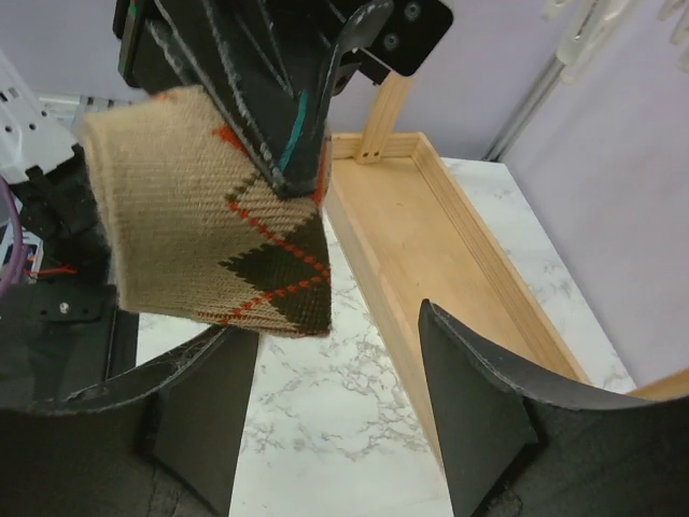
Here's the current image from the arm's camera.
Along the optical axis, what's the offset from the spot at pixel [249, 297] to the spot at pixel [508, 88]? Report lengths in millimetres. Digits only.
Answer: 714
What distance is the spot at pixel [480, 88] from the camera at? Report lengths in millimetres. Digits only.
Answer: 812
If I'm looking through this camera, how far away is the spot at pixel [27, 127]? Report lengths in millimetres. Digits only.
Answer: 376
